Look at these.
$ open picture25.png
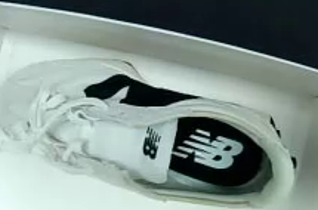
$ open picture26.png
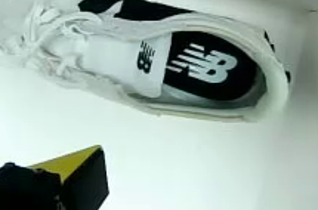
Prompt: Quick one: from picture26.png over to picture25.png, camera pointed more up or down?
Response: Up

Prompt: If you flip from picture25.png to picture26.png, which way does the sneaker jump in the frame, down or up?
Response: Up

